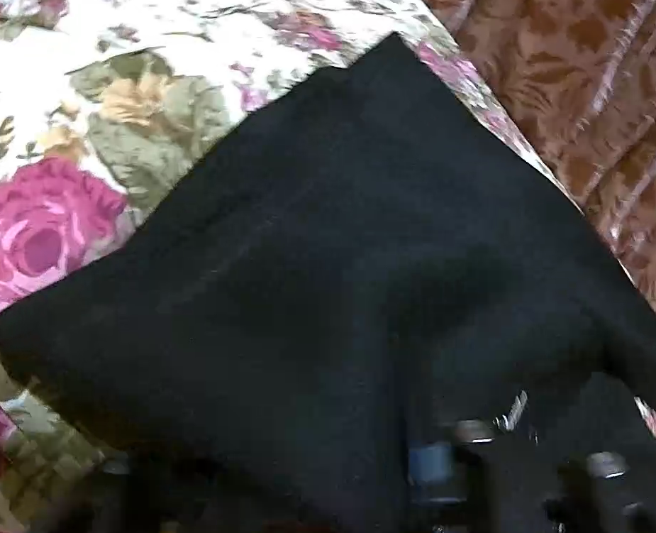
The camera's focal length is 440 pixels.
Are the camera and the surface at [54, 140] separated by more than 20cm?
A. Yes
B. No
Answer: B
Are the camera and the surface at [654, 125] separated by more than 20cm?
A. No
B. Yes
Answer: B
Are the camera and the surface at [74, 360] separated by more than 5cm?
A. No
B. Yes
Answer: B
Are the camera and the surface at [11, 306] separated by more than 15cm?
A. Yes
B. No
Answer: B
